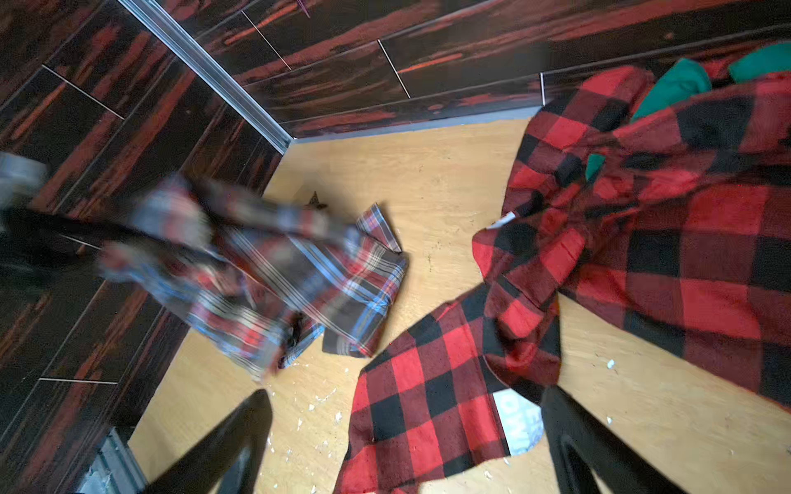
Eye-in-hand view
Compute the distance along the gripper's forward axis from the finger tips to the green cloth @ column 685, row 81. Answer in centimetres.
27.3 cm

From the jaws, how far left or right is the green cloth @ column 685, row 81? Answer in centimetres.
31.0 cm right

